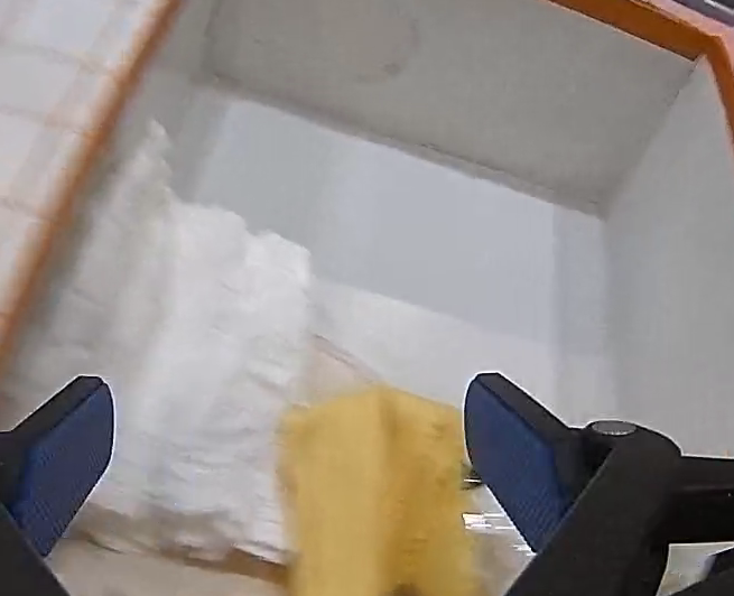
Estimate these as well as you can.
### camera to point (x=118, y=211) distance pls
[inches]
About 10.0 in.

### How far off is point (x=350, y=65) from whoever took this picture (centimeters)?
Close to 38.0 cm.

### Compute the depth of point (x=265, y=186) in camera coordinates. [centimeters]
Point (x=265, y=186) sits about 37.0 cm away.

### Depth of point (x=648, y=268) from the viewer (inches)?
Close to 14.3 in.

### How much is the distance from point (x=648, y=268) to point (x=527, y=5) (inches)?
Estimated: 5.0 in.

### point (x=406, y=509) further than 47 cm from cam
no

